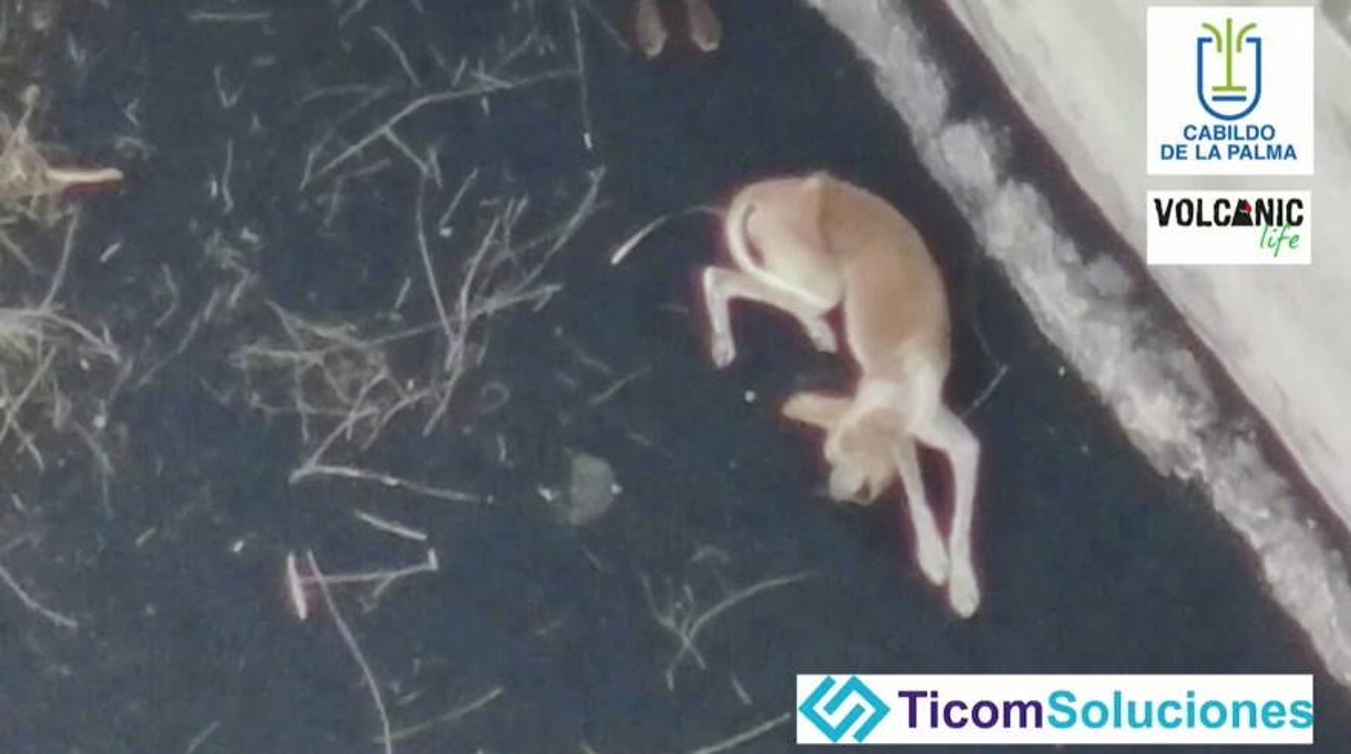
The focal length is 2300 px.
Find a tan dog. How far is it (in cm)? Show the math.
Pixel: (881, 338)
Endpoints: (777, 178), (977, 605)
Apparent span = √((977 - 777)² + (605 - 178)²) = 472 px
Real span ≈ 80.0 cm
Depth = focal length × real span / apparent span = 2300 × 80.0 / 472 = 389.8 cm
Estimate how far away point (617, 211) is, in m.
3.95
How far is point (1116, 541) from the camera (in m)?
3.93
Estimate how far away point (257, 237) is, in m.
3.95
